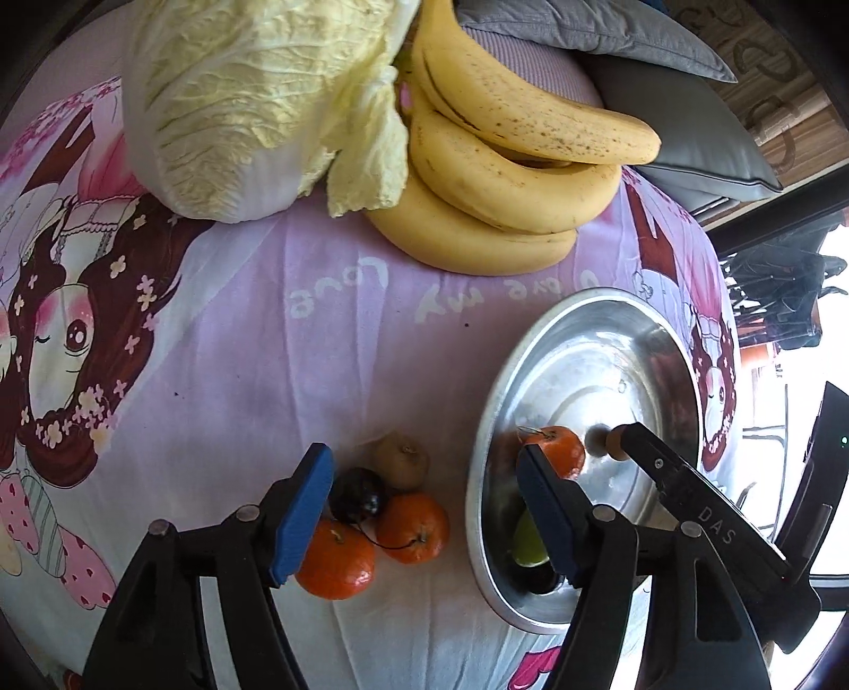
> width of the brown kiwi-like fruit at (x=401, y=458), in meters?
About 0.027 meters
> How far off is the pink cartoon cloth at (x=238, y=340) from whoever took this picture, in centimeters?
About 14.1 centimeters
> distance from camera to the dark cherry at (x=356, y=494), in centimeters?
About 13.5 centimeters
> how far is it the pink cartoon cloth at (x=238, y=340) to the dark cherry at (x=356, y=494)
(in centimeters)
About 9.3 centimeters
